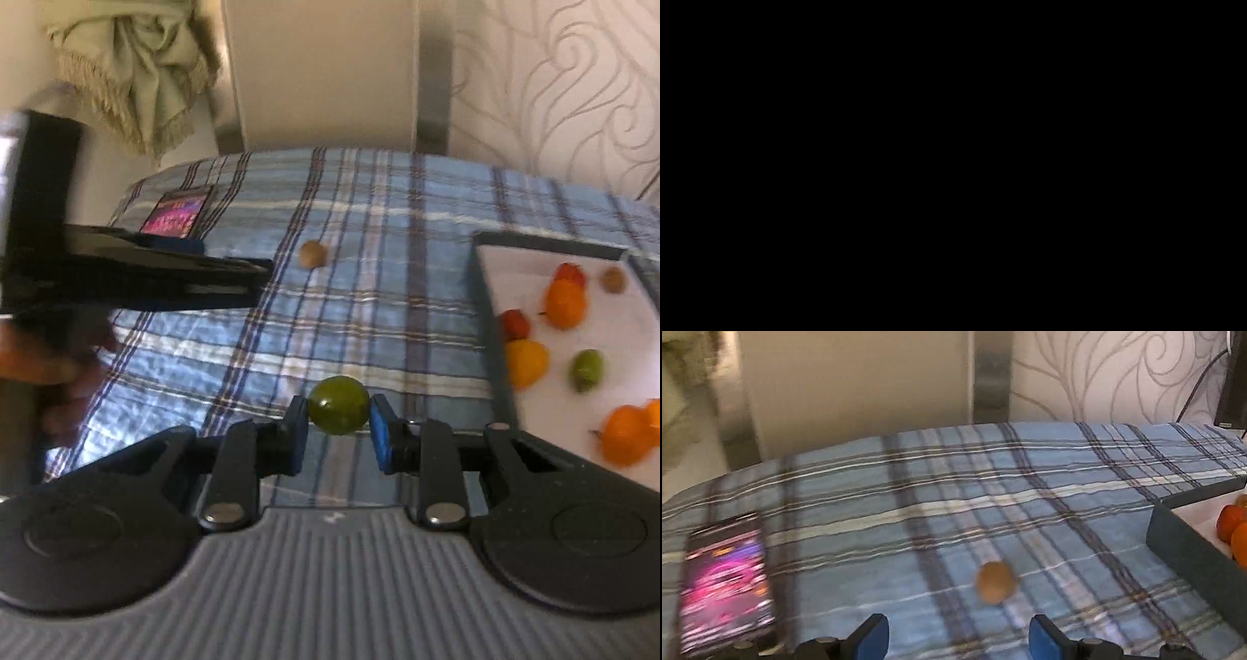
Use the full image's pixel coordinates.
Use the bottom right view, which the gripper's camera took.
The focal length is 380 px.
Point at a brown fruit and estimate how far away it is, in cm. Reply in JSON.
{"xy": [997, 581], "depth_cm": 23.1}
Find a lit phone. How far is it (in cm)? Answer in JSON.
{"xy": [726, 581], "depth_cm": 23.3}
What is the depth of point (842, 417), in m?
0.447
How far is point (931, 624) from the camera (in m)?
0.223
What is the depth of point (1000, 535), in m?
0.291
